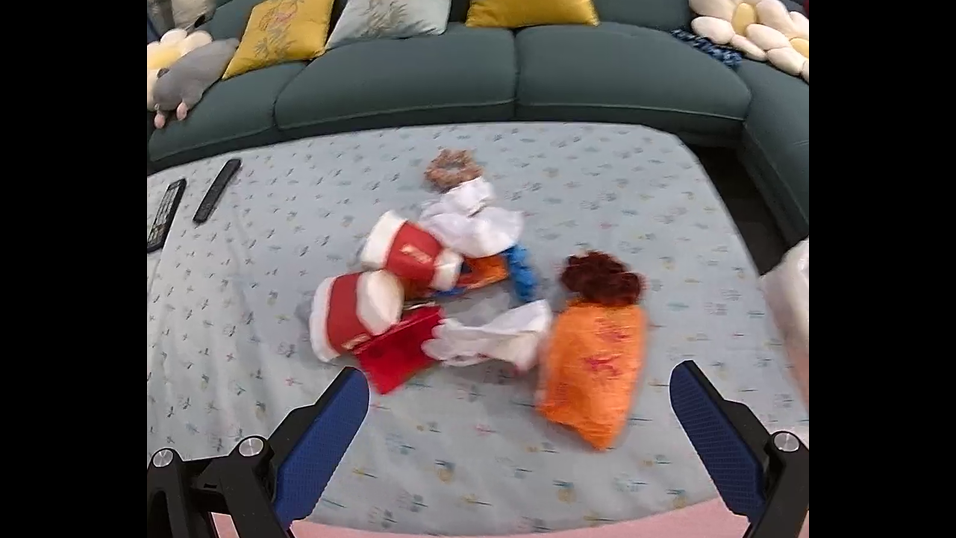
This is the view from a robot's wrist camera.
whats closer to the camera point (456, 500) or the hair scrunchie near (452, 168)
Point (456, 500).
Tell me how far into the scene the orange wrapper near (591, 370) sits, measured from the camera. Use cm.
~28.3 centimetres.
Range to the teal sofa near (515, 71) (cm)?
~85.5 centimetres.
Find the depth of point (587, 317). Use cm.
~30.9 centimetres.
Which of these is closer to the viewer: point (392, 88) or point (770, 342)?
Point (770, 342).
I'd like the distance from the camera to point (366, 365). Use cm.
~32.3 centimetres.
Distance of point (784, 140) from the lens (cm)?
~66.0 centimetres.
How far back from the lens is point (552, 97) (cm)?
~85.0 centimetres.
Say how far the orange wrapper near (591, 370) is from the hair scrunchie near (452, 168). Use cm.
~33.0 centimetres.
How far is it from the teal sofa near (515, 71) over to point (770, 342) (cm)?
~83.7 centimetres.
